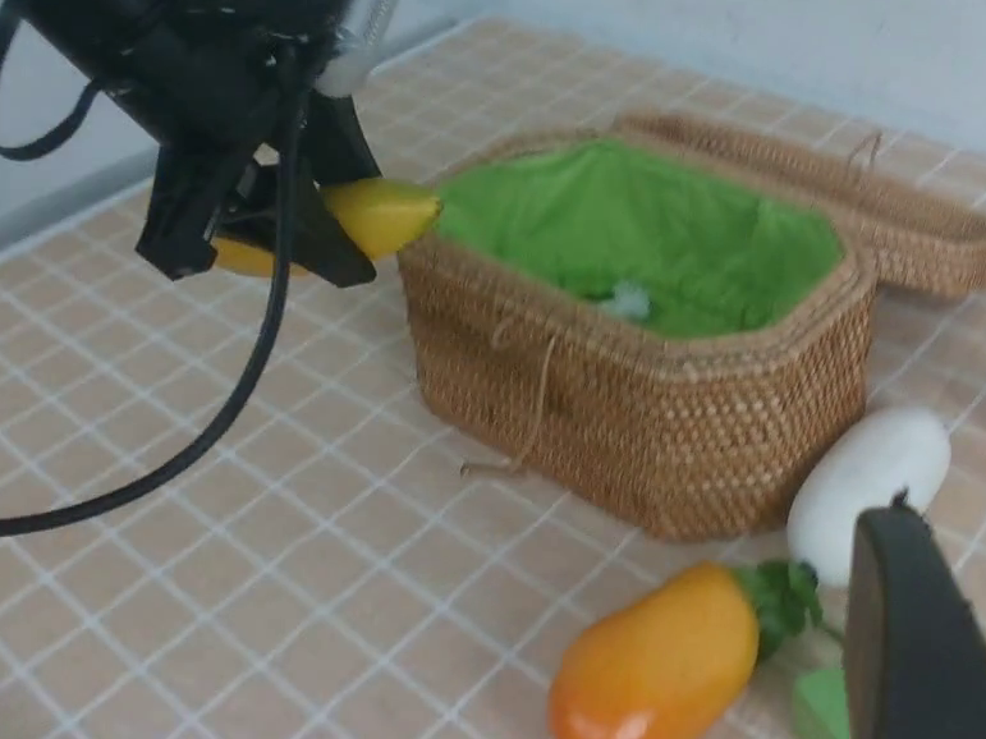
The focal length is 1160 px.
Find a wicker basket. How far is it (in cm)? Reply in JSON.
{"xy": [680, 430], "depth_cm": 56.8}
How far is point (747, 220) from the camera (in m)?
0.677
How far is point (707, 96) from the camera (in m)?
1.047
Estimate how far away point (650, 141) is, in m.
0.725
